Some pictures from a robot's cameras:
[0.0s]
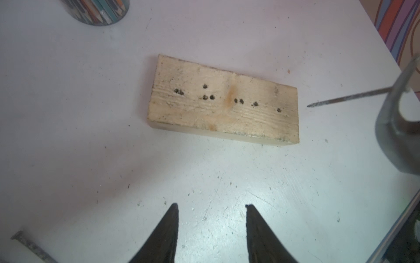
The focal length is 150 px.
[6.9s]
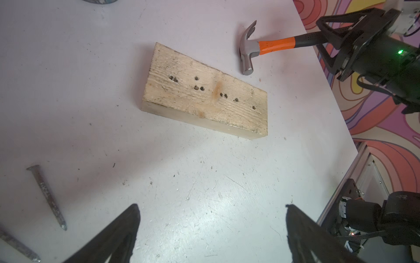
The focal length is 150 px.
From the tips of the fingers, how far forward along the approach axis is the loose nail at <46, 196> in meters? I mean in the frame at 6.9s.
~0.040 m
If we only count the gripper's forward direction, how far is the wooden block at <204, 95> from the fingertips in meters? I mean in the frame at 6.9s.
~0.144 m
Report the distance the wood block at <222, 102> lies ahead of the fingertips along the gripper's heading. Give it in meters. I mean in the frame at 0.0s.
~0.118 m
